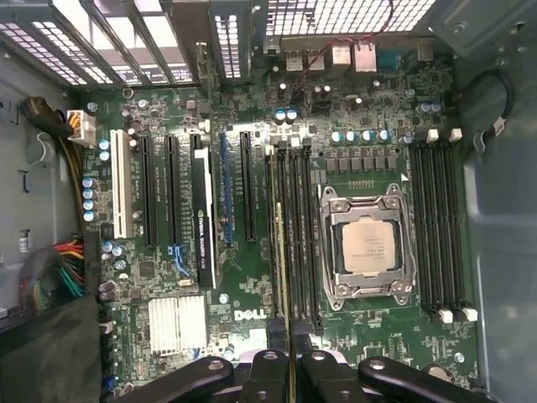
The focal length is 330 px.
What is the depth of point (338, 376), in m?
0.10
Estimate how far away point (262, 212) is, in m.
0.28
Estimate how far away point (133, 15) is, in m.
0.18
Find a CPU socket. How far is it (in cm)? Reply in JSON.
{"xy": [367, 260], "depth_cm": 27.2}
